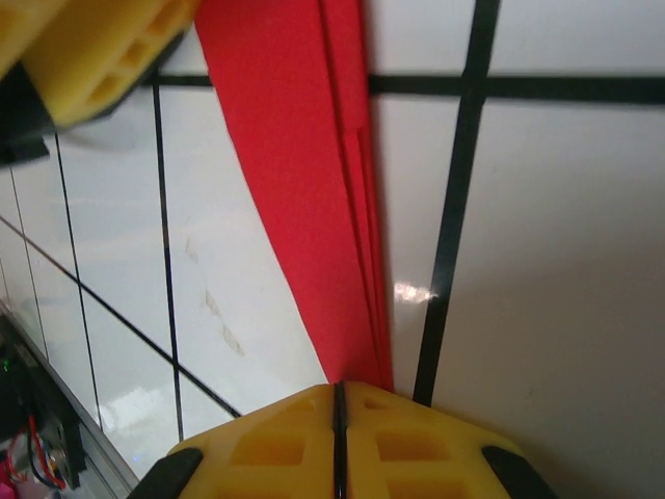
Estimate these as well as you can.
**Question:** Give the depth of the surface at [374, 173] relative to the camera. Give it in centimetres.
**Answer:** It's about 8 cm away.

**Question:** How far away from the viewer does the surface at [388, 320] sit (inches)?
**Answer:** Close to 3 in.

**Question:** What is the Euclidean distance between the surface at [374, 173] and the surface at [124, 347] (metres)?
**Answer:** Straight line: 0.17 m.

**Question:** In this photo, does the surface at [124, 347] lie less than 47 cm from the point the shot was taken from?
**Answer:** Yes.

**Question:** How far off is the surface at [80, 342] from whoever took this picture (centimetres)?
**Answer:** I'd estimate 24 cm.

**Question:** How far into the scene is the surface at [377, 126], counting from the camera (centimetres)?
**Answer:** Around 8 cm.

